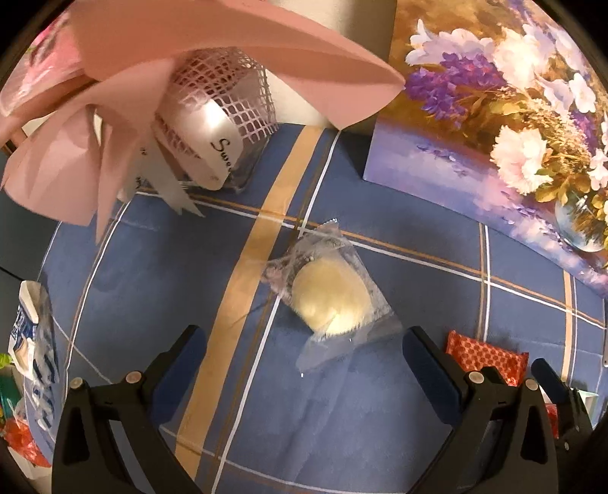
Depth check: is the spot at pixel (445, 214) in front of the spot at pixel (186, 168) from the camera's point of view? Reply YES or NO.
NO
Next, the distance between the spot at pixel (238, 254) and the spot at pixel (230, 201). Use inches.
2.4 inches
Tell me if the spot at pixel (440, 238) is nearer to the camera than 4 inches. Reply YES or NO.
NO
